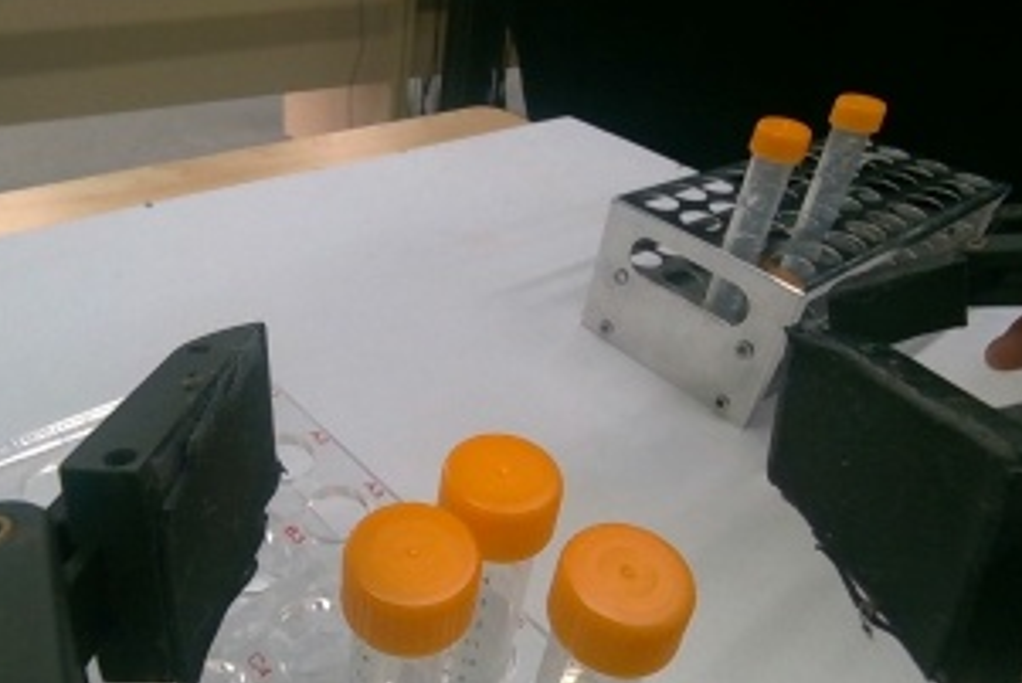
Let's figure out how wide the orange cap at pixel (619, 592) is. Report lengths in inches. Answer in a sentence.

Edge to edge, the orange cap at pixel (619, 592) spans 0.8 in.

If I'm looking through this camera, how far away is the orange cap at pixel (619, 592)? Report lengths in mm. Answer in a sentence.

The z-distance from the camera to the orange cap at pixel (619, 592) is 107 mm.

